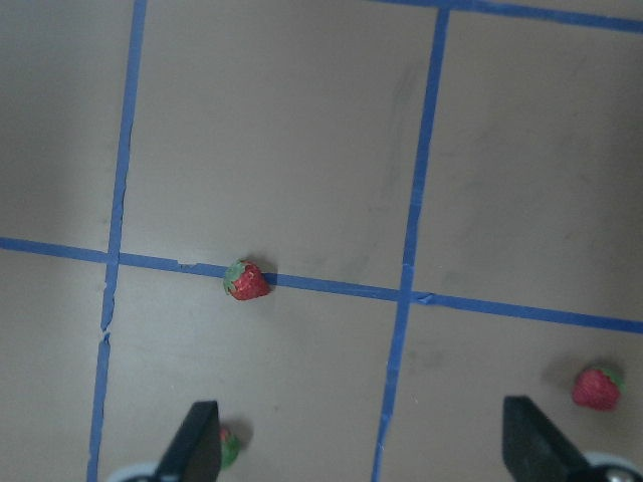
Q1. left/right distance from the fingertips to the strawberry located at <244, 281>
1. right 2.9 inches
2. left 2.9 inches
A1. 2. left 2.9 inches

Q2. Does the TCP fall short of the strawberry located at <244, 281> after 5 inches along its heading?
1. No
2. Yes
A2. 2. Yes

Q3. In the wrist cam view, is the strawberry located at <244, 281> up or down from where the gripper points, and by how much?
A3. up 0.3 inches

